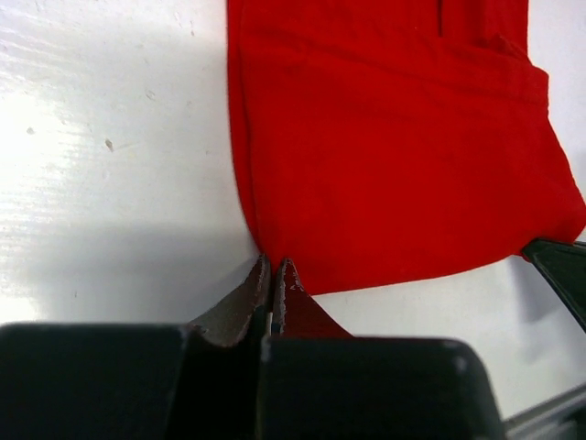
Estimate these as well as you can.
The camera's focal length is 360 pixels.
From where the picture was taken, point [320, 16] is about 6.5 inches away.
The camera is separated from point [314, 401] by 1.2 inches.
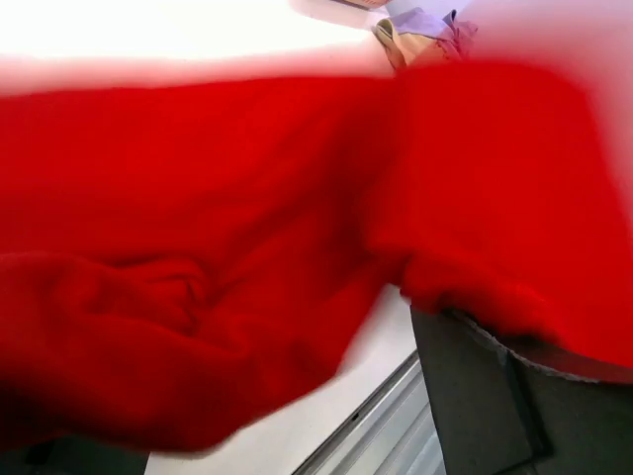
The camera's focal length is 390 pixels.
From where the picture was taken, point [507, 420] is about 2.9 inches away.
The camera is separated from point [288, 424] by 11.2 inches.
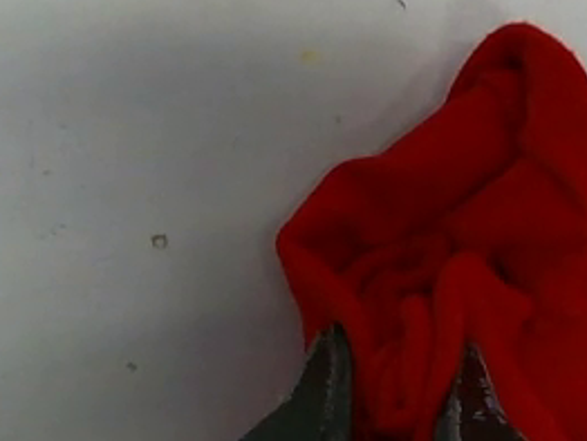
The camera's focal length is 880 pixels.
From where the picture was taken, point [325, 162] is about 6.7 inches away.
The camera is separated from point [323, 68] by 6.6 inches.
